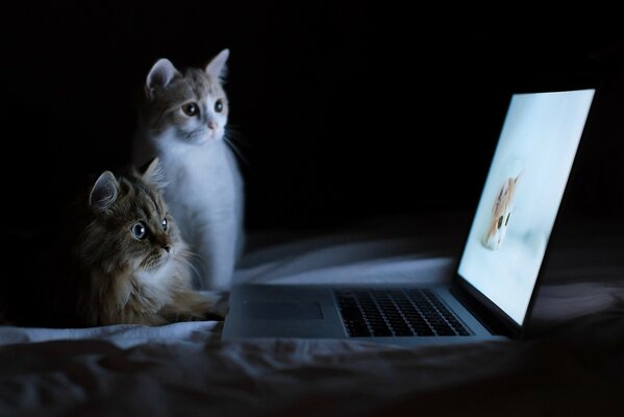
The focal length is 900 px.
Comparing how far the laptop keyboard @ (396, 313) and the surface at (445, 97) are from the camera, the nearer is the laptop keyboard @ (396, 313).
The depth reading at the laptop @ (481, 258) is eighty-seven centimetres.
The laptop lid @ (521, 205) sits eighty centimetres from the camera.
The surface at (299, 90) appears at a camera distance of one hundred sixteen centimetres.
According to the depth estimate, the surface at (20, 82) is one hundred ten centimetres from the camera.
